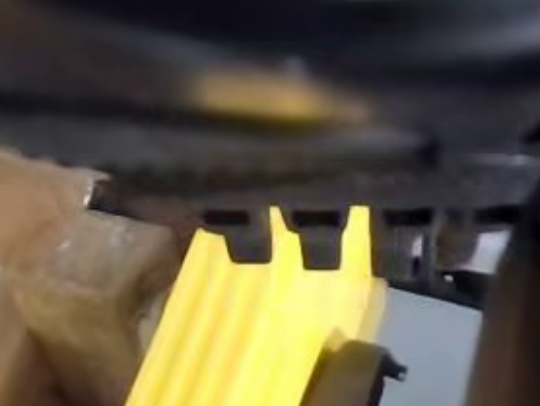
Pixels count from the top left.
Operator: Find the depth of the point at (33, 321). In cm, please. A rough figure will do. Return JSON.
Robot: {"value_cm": 46}
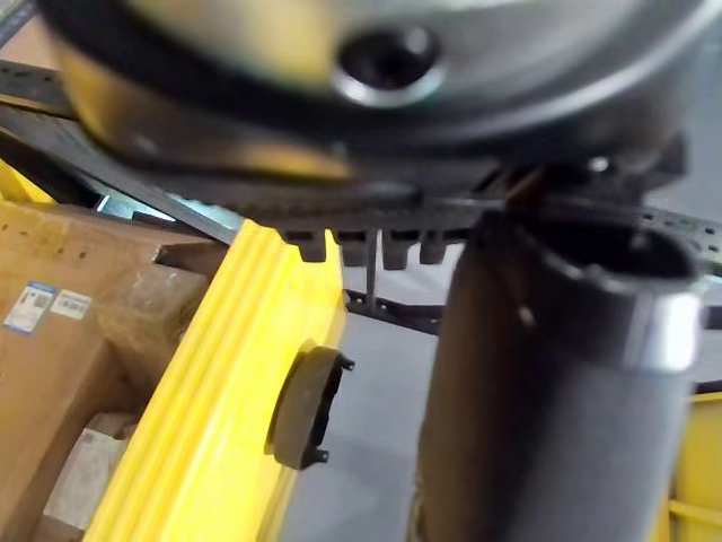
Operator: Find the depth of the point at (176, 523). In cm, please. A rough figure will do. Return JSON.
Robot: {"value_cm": 20}
